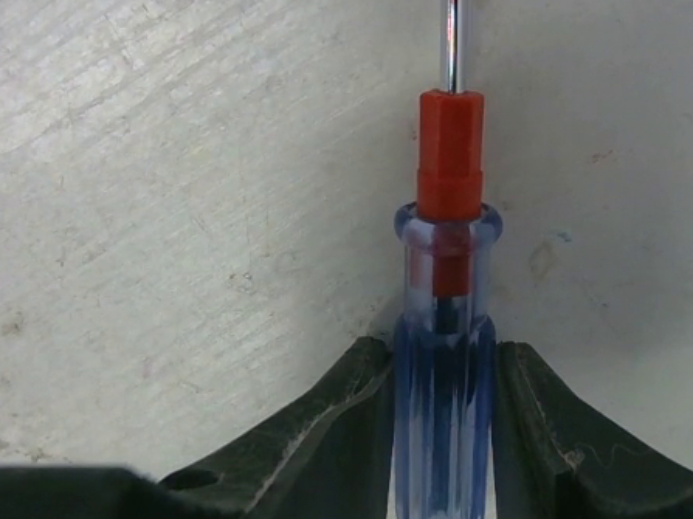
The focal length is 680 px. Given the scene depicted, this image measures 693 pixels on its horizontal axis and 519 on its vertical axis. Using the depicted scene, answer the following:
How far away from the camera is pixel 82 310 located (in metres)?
0.151

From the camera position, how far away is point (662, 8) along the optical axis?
12.1cm

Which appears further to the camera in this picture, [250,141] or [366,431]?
[250,141]

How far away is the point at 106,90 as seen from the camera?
0.134m

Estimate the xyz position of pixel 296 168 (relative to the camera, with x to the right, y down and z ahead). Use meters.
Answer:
(-0.009, -0.018, 0.137)

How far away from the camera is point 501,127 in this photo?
13.1 cm

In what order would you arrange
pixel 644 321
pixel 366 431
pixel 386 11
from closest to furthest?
1. pixel 366 431
2. pixel 386 11
3. pixel 644 321

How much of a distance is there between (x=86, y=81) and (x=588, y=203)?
10.0cm

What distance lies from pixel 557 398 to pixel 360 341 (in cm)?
5.0

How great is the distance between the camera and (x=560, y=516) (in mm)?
59

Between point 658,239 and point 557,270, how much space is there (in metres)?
0.023

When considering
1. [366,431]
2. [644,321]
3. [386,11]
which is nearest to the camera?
[366,431]

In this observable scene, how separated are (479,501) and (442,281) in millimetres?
55

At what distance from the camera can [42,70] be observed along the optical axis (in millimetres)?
133

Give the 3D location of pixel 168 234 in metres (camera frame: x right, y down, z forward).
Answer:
(-0.035, -0.005, 0.144)

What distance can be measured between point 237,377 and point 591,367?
0.081 m

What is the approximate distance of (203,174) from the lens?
0.139 metres

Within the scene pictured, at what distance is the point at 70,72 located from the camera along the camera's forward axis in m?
0.133

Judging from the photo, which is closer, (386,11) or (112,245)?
(386,11)

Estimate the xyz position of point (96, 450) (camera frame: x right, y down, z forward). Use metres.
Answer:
(-0.056, 0.044, 0.164)

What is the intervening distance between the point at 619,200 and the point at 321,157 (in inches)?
2.45

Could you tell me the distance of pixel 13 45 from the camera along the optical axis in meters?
0.132
